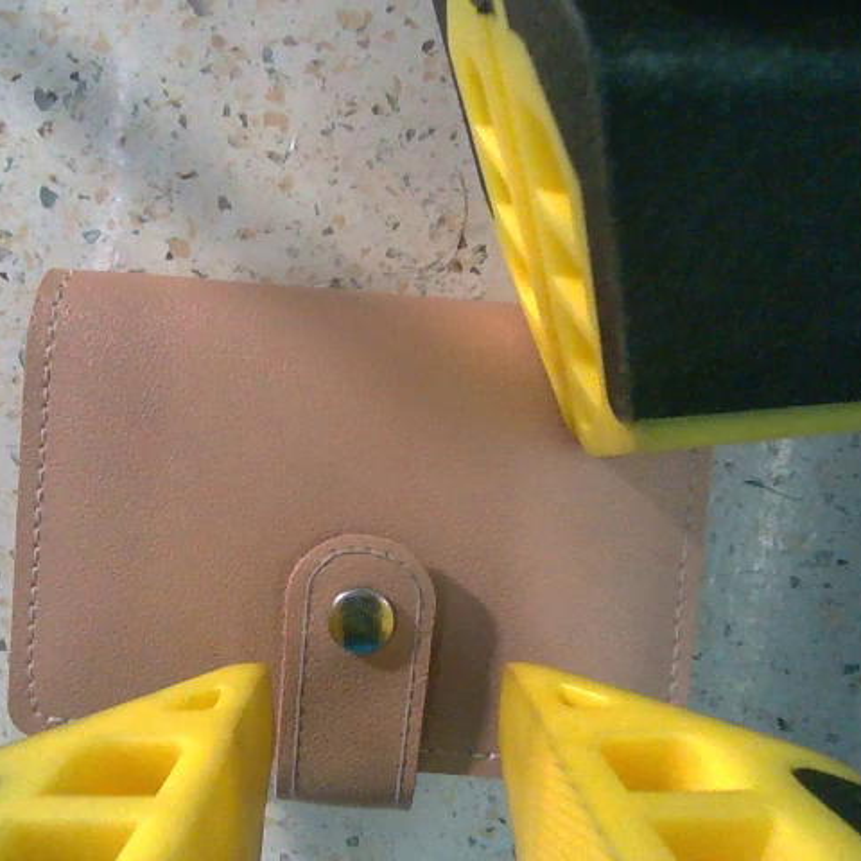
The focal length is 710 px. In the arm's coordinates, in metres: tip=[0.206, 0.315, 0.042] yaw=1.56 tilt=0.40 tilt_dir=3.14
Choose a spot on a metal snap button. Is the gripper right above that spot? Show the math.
Metal snap button: pixel (361, 619)
Spot straight below the gripper: (384, 674)
Gap right in the picture ≈ -0.004 m
Gap up in the picture ≈ 0.008 m
Picture right, in the arm's axes = (cos(yaw), sin(yaw)) = (cos(1.56), sin(1.56)) = (0.011, 1.000)
Picture up, in the arm's axes = (-sin(yaw), cos(yaw)) = (-1.000, 0.011)
Move = gap right * picture right + gap up * picture up = -0.004 * (0.011, 1.000) + 0.008 * (-1.000, 0.011) = (-0.008, -0.004) m
New position = tip + move = (0.206, 0.315) + (-0.008, -0.004) = (0.198, 0.311) m
Distance to move = sqrt((-0.008)^2 + (-0.004)^2) = 0.009 m
Lined up (within 0.02 m)? 0.009 < 0.02, so yes
